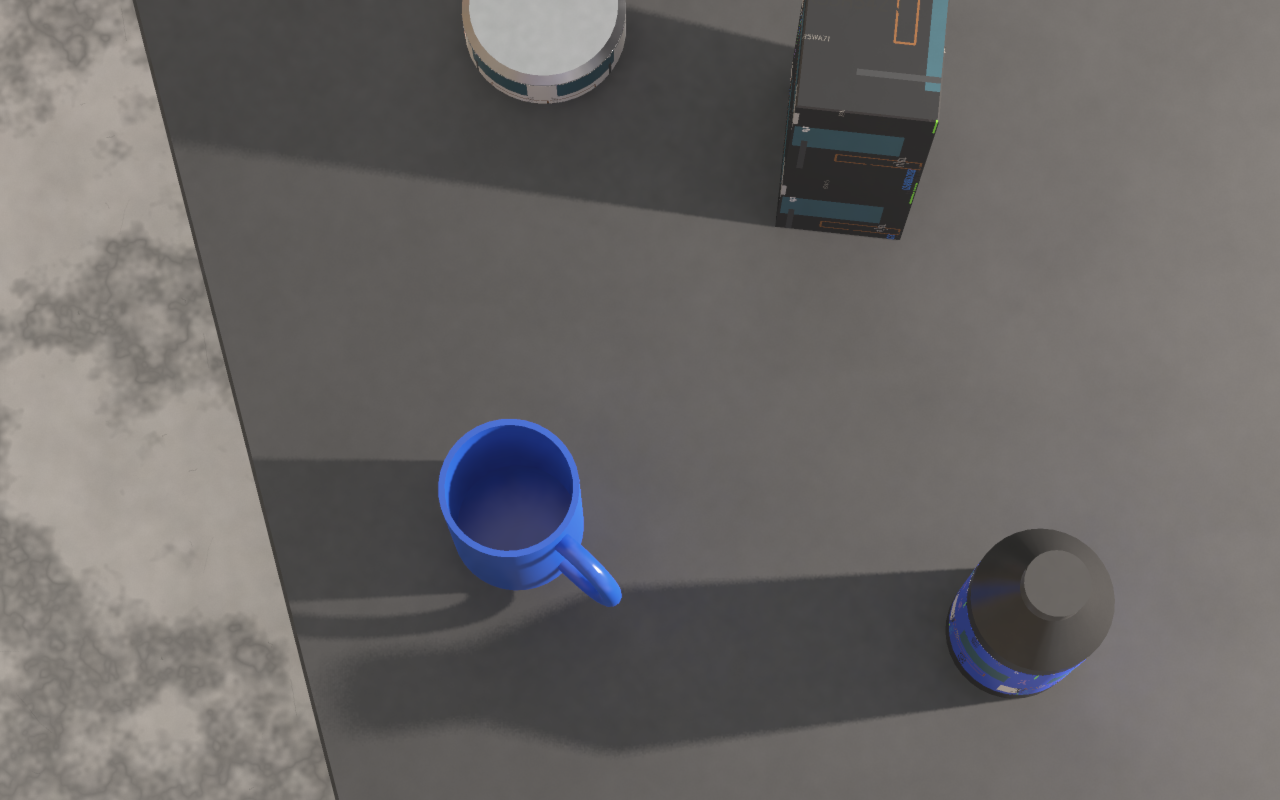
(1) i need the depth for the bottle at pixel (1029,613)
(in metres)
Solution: about 1.16 m
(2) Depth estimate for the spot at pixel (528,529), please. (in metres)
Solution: about 1.29 m
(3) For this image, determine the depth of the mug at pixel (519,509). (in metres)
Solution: about 1.29 m
